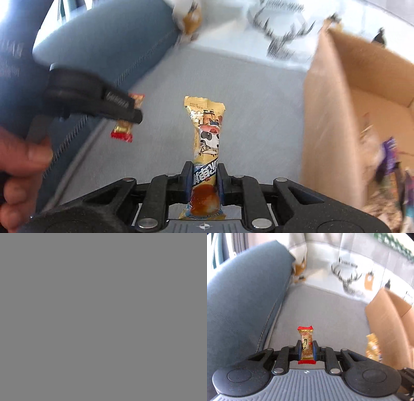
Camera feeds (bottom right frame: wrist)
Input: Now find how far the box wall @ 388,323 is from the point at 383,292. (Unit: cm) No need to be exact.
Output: 11 cm
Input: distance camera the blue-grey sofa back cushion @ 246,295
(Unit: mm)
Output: That's 130 mm.
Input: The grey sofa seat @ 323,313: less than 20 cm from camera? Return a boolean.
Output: false
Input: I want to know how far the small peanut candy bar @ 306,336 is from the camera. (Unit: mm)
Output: Around 148 mm.
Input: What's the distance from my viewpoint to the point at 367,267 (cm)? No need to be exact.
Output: Close to 41 cm.
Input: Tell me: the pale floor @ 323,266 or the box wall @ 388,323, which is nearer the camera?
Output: The box wall is in front.
